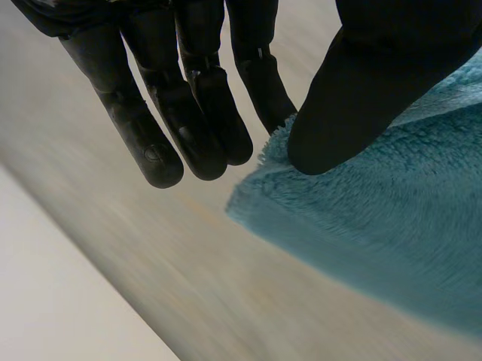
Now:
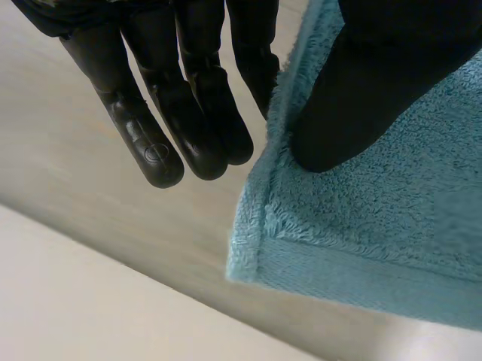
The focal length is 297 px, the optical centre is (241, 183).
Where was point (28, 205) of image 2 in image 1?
[107, 262]
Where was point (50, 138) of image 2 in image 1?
[143, 204]
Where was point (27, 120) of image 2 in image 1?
[130, 184]
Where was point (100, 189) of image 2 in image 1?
[173, 264]
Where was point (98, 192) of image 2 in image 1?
[170, 265]
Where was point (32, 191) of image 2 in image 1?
[114, 249]
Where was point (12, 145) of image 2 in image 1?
[111, 203]
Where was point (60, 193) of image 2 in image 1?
[137, 258]
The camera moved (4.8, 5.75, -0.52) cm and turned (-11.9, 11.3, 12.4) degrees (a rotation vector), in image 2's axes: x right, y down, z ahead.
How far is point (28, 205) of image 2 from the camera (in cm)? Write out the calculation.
Same point in image 1: (107, 262)
Lens distortion: small
Without the rotation = (107, 262) rotated by (11.9, -11.3, -12.4) degrees = (53, 239)
Disparity in y = 239 - 205 = 34 px
Pixels from centre = 239 - 183 = 56 px
Depth = (focal length × move down - pixels from centre × move ahead) / disparity = (297 × 5.75 - 56 × (-0.52)) / 34 = (1707.75 - (-29.12)) / 34 = 1736.87 / 34 = 51.1 cm
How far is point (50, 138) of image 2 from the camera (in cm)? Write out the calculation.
Same point in image 1: (143, 204)
Lens distortion: small
Without the rotation = (143, 204) rotated by (11.9, -11.3, -12.4) degrees = (74, 171)
Disparity in y = 171 - 138 = 33 px
Pixels from centre = 171 - 183 = -12 px
Depth = (focal length × move down - pixels from centre × move ahead) / disparity = (297 × 5.75 - (-12) × (-0.52)) / 33 = (1707.75 - 6.24) / 33 = 1701.51 / 33 = 51.6 cm
